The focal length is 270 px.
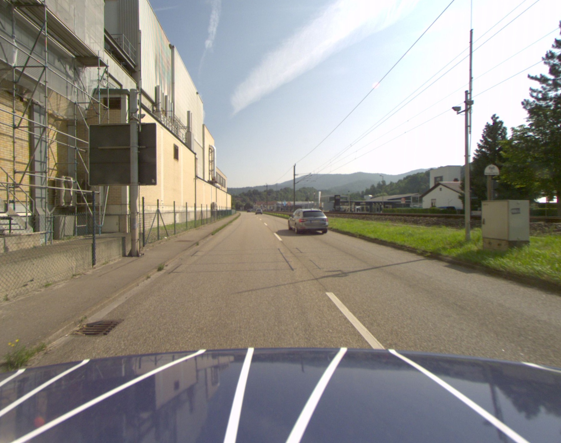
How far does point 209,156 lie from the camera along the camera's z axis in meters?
45.7

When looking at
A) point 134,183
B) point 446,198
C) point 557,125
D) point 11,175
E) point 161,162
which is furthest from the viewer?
point 446,198

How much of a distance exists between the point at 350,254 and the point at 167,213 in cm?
1407

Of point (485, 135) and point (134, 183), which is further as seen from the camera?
point (485, 135)

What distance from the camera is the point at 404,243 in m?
10.5

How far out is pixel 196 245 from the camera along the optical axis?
462 inches

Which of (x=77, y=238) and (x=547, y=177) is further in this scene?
(x=547, y=177)

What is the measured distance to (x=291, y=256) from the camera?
381 inches

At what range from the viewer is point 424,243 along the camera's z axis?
10.1 metres

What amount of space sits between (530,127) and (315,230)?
28406 mm

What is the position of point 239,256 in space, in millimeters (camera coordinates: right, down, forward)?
(-1502, 1231, 9543)

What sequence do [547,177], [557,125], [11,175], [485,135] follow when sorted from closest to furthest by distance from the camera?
[11,175]
[557,125]
[547,177]
[485,135]

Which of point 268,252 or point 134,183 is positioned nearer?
point 134,183

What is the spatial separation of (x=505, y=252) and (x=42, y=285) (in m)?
10.4

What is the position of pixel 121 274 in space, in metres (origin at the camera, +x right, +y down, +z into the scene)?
(-4.04, 1.34, 6.57)

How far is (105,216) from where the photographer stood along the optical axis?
1279 centimetres

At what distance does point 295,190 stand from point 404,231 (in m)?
40.9

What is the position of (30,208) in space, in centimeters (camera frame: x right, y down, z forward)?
(-995, -52, 983)

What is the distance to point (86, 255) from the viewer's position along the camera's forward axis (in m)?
6.22

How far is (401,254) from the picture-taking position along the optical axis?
9796 mm

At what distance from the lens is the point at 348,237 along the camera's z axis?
49.2ft

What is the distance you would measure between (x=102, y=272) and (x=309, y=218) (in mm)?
9492

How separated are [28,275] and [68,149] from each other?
34.1 ft
